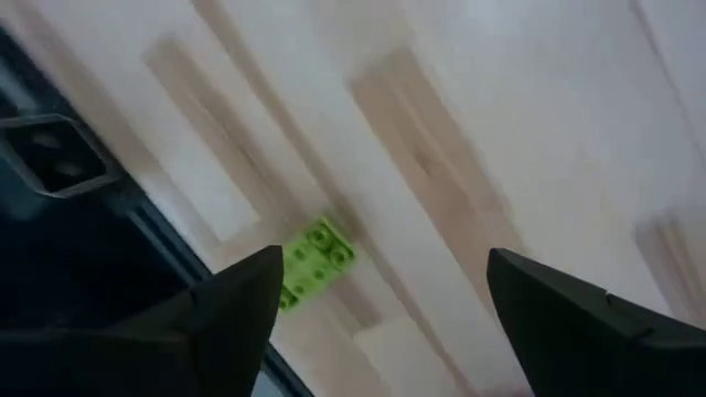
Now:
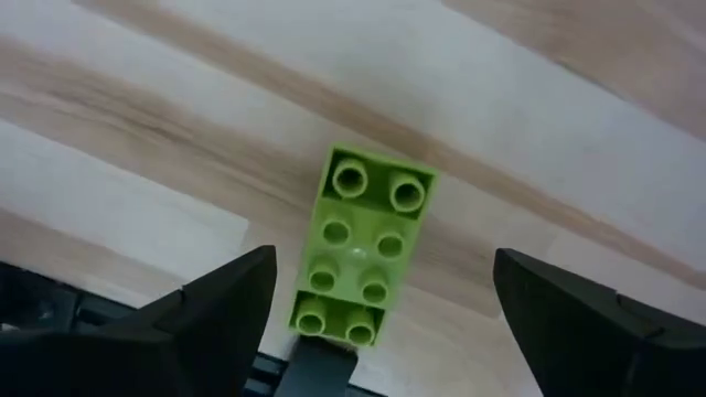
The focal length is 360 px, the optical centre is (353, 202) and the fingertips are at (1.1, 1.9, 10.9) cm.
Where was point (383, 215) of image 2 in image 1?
[325, 261]
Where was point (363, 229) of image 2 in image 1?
[311, 260]
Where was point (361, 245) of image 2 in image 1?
[306, 267]
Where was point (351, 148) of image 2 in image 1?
[328, 223]
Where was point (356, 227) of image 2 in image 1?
[309, 258]
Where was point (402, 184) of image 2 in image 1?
[338, 251]
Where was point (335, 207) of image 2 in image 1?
[306, 245]
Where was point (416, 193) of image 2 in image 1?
[344, 260]
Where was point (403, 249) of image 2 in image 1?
[324, 279]
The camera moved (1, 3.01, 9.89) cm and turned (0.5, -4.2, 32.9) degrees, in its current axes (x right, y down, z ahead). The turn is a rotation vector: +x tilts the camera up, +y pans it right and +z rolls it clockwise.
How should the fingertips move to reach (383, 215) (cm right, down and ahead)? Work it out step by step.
Match in image 1: (325, 261)
Lens distortion: small
Without the rotation = (325, 261) rotated by (-0.5, 4.2, -32.9) degrees = (387, 262)
Shift in y = 262 − 215 = 47 px
Pixels from centre = 262 − 202 = 60 px
Depth = (focal length × move down − pixels from centre × move ahead) ÷ shift = (360 × 3.01 − 60 × 9.89) ÷ 47 = (1083.6 − 593.4) ÷ 47 = 490.2 ÷ 47 = 10.4 cm
Right of the camera = (x − centre x) × depth ÷ focal length = (383 − 353) × 10.4 ÷ 360 = 0.9 cm
Down from the camera = (y − centre y) × depth ÷ focal length = (215 − 202) × 10.4 ÷ 360 = 0.4 cm
Offset = (right, down, depth) − fingertips = (0.9, 0.4, 10.4) − (1.1, 1.9, 10.9) = (-0.2, -1.5, -0.5) cm
Between the fingers? maybe
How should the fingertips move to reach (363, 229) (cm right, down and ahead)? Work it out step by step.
Match in image 1: (311, 260)
Lens distortion: small
Without the rotation = (311, 260) rotated by (-0.5, 4.2, -32.9) degrees = (375, 269)
Shift in y = 269 − 229 = 40 px
Pixels from centre = 269 − 202 = 67 px
Depth = (focal length × move down − pixels from centre × move ahead) ÷ shift = (360 × 3.01 − 67 × 9.89) ÷ 40 = (1083.6 − 662.63) ÷ 40 = 420.97 ÷ 40 = 10.5 cm
Right of the camera = (x − centre x) × depth ÷ focal length = (363 − 353) × 10.5 ÷ 360 = 0.3 cm
Down from the camera = (y − centre y) × depth ÷ focal length = (229 − 202) × 10.5 ÷ 360 = 0.8 cm
Offset = (right, down, depth) − fingertips = (0.3, 0.8, 10.5) − (1.1, 1.9, 10.9) = (-0.8, -1.1, -0.4) cm
Between the fingers? maybe
